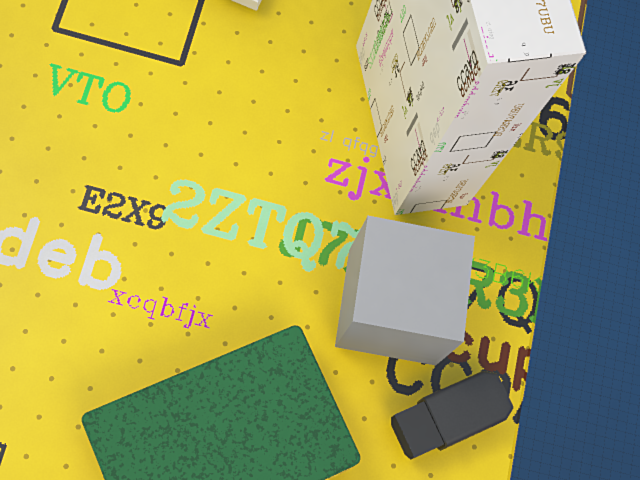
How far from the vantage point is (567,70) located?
15.38 inches

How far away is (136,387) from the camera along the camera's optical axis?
0.474m

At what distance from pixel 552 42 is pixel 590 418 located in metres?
1.050

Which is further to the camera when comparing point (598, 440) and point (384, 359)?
point (598, 440)

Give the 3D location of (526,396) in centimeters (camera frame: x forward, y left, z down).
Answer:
(134.5, -26.5, 20.1)

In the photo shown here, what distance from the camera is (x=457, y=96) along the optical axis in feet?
1.333

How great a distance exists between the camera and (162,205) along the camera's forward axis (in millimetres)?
503

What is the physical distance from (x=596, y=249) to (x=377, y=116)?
969 millimetres

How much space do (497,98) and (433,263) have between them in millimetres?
89

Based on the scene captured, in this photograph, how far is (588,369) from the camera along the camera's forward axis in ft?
4.491

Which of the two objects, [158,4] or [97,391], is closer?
[97,391]

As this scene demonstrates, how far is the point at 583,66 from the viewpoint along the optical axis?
1517mm

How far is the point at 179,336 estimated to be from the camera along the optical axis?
0.484 m

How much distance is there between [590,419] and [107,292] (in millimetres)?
992

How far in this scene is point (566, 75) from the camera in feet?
1.295

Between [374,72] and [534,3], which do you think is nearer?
[534,3]

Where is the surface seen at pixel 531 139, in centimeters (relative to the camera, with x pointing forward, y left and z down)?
(54.4, -11.0, -5.2)
